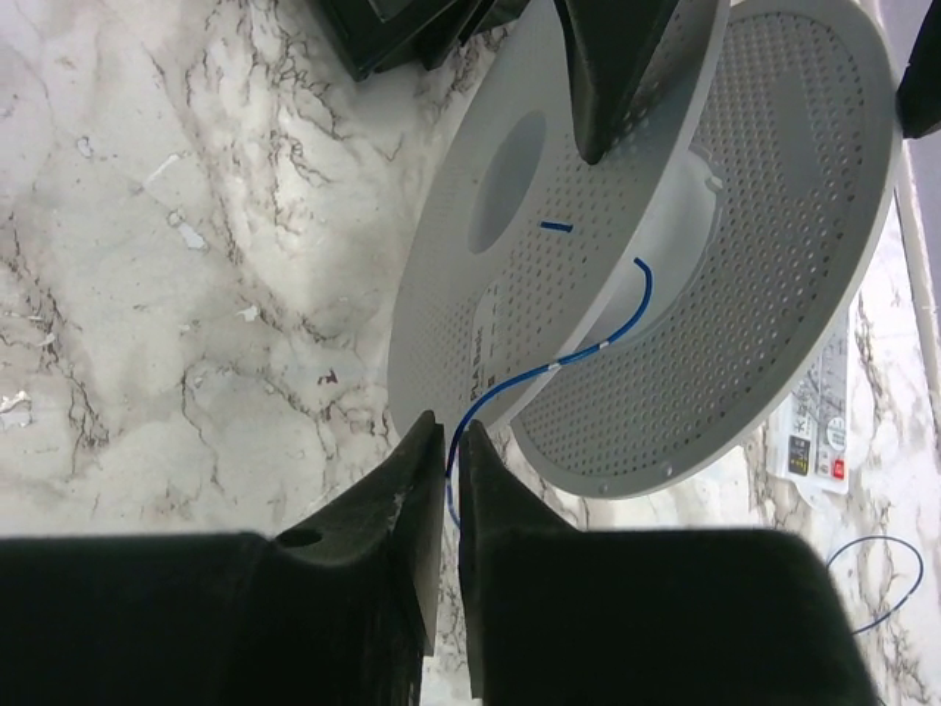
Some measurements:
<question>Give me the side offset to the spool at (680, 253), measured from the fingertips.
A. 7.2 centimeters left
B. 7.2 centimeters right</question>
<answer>B</answer>
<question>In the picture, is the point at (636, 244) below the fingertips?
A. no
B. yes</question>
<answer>A</answer>
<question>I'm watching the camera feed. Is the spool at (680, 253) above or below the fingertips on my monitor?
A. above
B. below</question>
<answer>A</answer>
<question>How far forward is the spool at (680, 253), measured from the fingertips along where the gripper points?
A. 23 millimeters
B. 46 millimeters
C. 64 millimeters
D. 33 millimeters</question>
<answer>C</answer>
